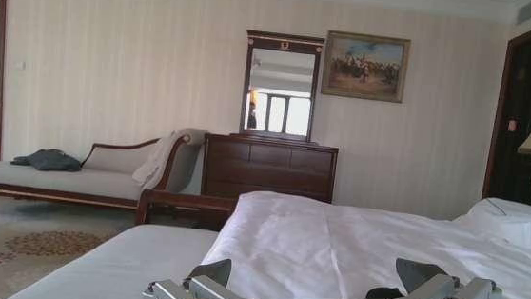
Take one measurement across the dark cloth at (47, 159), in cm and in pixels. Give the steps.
Real size ≈ 56.2 cm
Edge pixels: (13, 159), (76, 159)
Size in pixels = 76 − 13 = 63 px
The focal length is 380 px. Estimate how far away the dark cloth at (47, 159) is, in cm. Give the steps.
Depth = focal length × real size / size in pixels = 380 × 56.2 / 63 = 339.0 cm
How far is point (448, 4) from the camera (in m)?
3.59
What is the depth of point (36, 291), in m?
0.95
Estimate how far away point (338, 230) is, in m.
1.22
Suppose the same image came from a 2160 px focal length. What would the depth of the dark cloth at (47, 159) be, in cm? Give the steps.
Depth = focal length × real size / size in pixels = 2160 × 56.2 / 63 = 1926.9 cm
